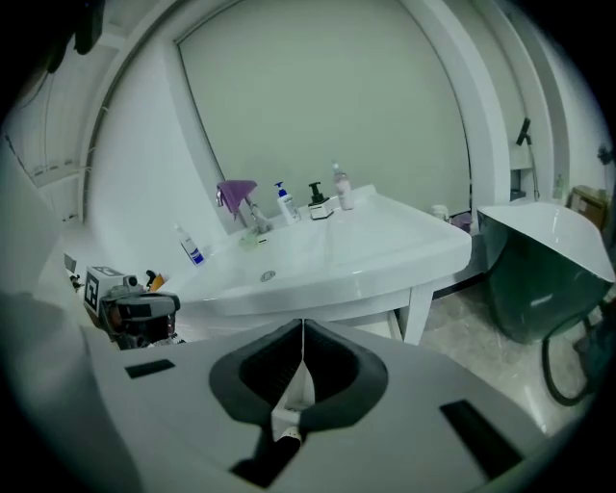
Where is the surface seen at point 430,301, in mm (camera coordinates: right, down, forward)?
(250, 102, 228)

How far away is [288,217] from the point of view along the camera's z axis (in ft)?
1.853

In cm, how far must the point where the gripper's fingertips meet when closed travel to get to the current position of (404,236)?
23.7

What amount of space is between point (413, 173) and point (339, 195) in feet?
1.765

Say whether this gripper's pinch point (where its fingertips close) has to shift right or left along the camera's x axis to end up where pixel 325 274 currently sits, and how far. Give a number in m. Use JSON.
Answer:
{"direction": "right", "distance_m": 0.035}

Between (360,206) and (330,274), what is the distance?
15.81 inches

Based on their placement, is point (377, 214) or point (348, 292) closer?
point (348, 292)

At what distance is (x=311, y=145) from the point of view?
0.659m

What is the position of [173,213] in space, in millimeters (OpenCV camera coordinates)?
(-879, -250, 758)

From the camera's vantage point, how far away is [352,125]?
58.3 cm

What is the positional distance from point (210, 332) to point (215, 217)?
596 millimetres

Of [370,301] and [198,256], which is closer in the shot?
[370,301]

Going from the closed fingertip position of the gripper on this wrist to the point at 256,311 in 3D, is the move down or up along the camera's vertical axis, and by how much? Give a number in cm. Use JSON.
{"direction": "down", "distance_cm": 5.4}

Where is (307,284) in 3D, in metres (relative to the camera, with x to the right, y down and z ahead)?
(0.003, 0.046, 0.193)

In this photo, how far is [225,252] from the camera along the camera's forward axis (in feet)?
2.184

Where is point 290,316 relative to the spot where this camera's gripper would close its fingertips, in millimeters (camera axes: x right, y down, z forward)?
(-24, 80, 172)

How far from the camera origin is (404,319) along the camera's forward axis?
0.882ft

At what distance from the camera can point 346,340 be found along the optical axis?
7.6cm

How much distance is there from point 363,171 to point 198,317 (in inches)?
35.92

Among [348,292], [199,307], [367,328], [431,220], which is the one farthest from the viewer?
[367,328]

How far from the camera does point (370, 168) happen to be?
67.7cm

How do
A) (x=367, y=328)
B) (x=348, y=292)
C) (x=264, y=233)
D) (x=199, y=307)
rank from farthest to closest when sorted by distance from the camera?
(x=264, y=233), (x=367, y=328), (x=199, y=307), (x=348, y=292)

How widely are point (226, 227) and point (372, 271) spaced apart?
0.820 meters

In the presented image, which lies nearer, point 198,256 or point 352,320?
point 352,320

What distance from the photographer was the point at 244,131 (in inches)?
25.33

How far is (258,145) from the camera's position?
68.0cm

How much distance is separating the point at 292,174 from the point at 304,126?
265 mm
